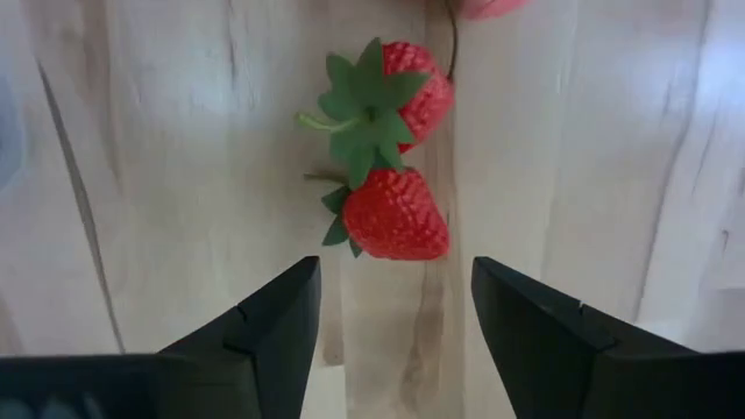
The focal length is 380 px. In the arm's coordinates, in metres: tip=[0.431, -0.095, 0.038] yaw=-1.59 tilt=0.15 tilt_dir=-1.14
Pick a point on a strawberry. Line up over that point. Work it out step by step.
Strawberry: pixel (389, 221)
Going straight down, the gripper lands at: (400, 255)
Gap right in the image ≈ -0.003 m
Gap up in the image ≈ 0.011 m
Image right, in the arm's axes = (cos(yaw), sin(yaw)) = (cos(-1.59), sin(-1.59)) = (-0.019, -1.000)
Image up, in the arm's axes = (-sin(yaw), cos(yaw)) = (1.000, -0.019)
Move = gap right * image right + gap up * image up = -0.003 * (-0.019, -1.000) + 0.011 * (1.000, -0.019) = (0.011, 0.003) m
Goal = tip + move = (0.431, -0.095) + (0.011, 0.003) = (0.442, -0.092) m
Distance to move = sqrt(0.011^2 + 0.003^2) = 0.011 m
Lined up to begin with (within 0.02 m)? 0.011 < 0.02, so yes
